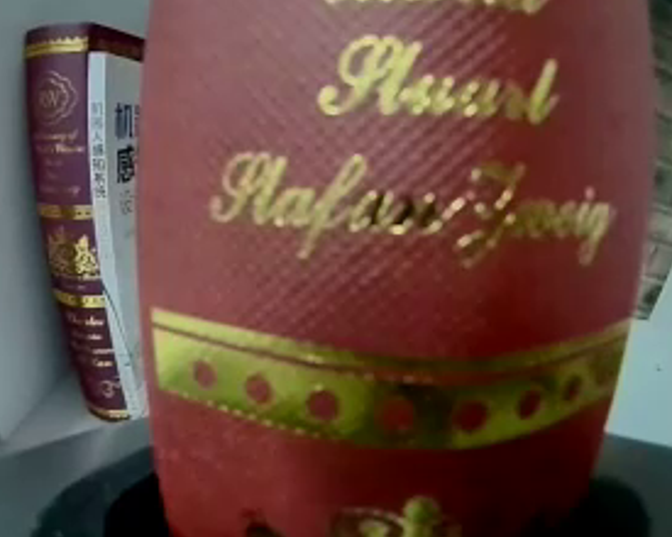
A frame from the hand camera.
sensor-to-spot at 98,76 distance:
6 in.
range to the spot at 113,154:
7 in.
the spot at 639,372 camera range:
18 in.
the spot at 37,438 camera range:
9 in.
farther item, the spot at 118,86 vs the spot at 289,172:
The spot at 118,86.
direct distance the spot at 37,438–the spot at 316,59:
13 in.
